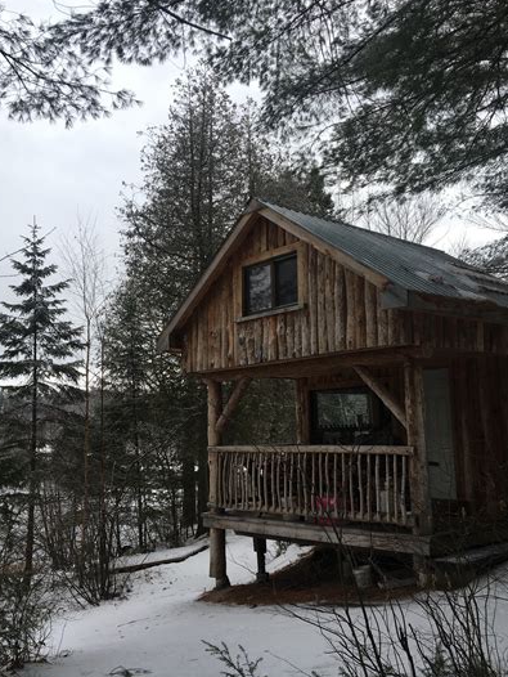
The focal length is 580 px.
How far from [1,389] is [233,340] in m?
10.1

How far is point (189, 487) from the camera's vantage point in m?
19.4

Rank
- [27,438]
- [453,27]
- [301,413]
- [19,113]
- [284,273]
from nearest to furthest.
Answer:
1. [19,113]
2. [453,27]
3. [284,273]
4. [301,413]
5. [27,438]

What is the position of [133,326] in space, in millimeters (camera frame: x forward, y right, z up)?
(18694, -3915, 390)

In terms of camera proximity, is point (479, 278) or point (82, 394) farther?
point (82, 394)

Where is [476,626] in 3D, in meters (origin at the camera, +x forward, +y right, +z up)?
(3.34, 1.29, -1.67)

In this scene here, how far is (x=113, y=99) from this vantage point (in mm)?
5141

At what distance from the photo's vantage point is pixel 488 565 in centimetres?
681

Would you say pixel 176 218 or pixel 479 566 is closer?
pixel 479 566

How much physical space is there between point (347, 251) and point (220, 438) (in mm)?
4528

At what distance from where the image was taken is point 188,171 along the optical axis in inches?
710

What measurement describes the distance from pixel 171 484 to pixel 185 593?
26.1ft

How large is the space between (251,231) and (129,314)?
31.4ft

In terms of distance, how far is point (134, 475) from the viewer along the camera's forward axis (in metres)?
18.0

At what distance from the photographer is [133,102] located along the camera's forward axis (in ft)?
16.9

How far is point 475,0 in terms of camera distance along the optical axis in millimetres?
5939

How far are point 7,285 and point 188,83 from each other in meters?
8.28

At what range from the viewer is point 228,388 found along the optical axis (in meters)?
18.7

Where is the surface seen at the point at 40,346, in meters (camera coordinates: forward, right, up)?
(17.42, -6.46, -0.26)

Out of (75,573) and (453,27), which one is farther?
(75,573)

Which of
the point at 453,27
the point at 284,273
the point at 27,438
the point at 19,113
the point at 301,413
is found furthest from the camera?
the point at 27,438

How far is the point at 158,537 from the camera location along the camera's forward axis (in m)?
18.7

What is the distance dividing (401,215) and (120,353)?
12.0 metres
